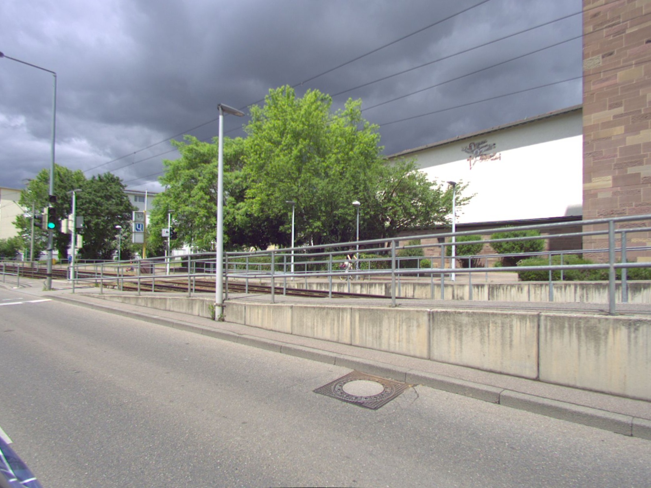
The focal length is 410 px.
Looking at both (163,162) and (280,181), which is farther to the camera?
(163,162)

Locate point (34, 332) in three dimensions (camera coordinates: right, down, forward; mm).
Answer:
(-5666, 1682, 7795)

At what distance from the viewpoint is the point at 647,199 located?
16943 mm

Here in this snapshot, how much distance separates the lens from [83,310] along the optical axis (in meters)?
10.7

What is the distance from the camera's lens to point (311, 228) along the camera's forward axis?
2290cm

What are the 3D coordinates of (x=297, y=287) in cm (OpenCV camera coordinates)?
(-131, 196, 1880)

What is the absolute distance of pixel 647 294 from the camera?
10676 millimetres

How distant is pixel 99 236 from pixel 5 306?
42.5 meters

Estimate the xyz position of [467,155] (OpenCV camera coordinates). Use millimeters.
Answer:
(15639, -9463, 45110)

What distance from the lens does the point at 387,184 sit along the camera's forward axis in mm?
22754

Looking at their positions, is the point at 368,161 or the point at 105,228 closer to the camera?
the point at 368,161

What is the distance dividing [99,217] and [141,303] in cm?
4681

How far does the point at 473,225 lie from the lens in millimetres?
36844

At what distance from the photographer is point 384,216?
25.1 m

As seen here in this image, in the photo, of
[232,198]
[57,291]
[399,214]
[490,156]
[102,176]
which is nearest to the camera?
[57,291]

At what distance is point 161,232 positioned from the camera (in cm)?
2632

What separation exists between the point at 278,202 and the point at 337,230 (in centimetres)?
433

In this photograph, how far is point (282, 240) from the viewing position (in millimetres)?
33107

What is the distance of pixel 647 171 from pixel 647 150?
85 cm

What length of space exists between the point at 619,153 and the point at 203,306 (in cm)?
1861

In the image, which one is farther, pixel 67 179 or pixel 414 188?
pixel 67 179

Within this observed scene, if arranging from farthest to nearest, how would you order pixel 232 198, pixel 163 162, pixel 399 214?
1. pixel 232 198
2. pixel 163 162
3. pixel 399 214

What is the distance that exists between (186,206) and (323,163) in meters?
10.1
